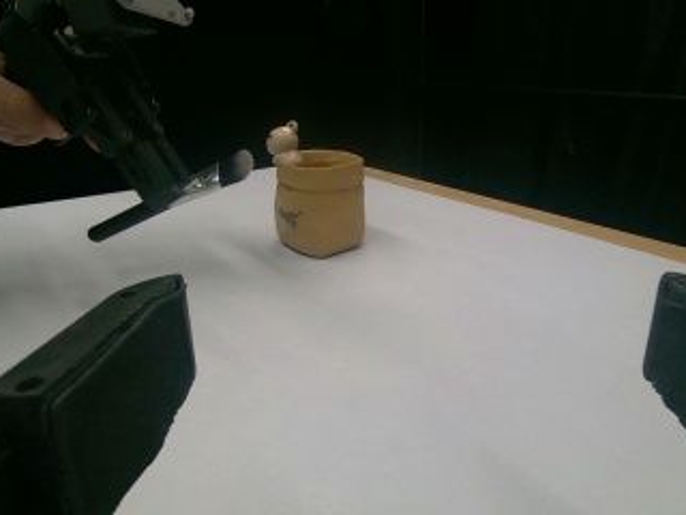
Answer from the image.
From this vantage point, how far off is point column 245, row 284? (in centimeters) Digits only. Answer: 35.5
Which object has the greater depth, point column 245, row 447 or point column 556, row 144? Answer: point column 556, row 144
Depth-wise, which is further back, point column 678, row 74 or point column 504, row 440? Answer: point column 678, row 74
